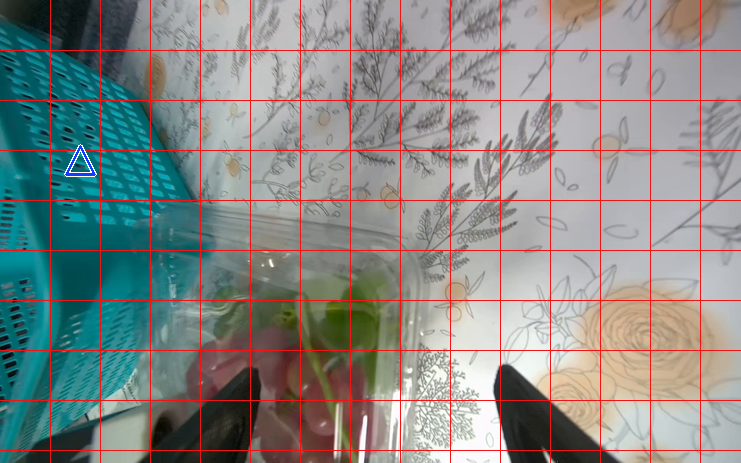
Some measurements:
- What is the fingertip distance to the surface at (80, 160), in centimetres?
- 22.5 centimeters
